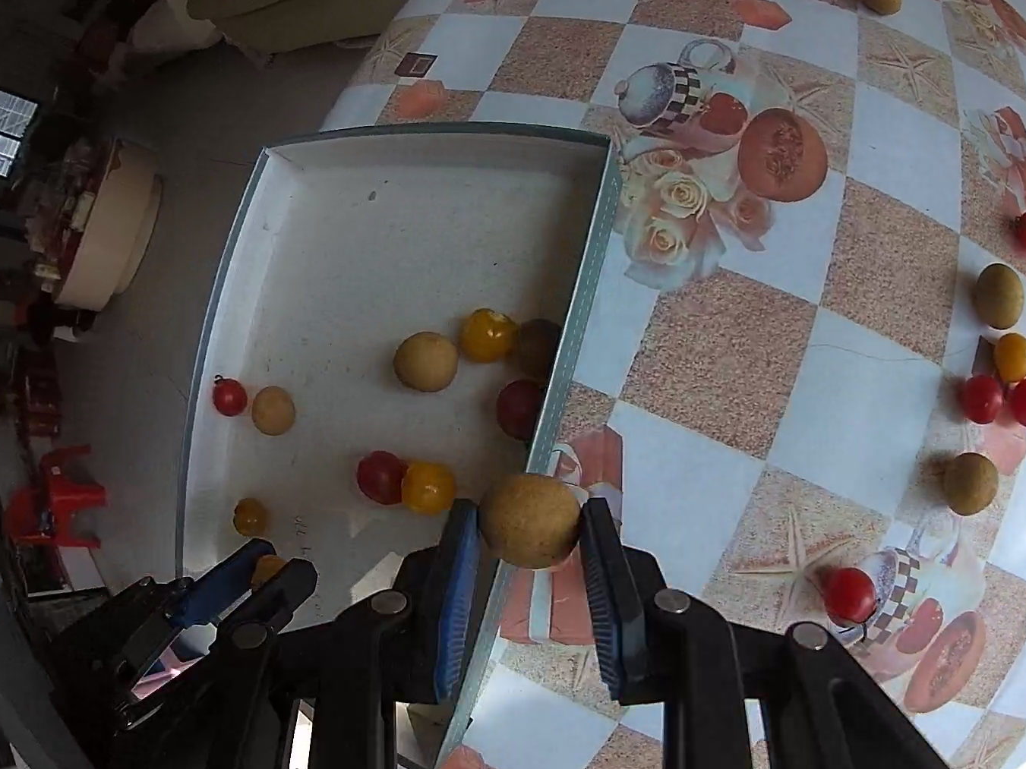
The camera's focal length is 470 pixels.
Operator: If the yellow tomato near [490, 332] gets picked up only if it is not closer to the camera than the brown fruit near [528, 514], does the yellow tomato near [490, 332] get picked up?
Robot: yes
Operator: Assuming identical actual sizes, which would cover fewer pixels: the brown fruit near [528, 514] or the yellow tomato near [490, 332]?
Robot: the yellow tomato
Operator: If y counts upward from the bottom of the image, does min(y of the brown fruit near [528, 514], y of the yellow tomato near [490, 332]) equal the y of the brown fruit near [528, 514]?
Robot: yes
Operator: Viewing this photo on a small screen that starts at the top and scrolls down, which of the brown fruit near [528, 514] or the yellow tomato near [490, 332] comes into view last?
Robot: the brown fruit
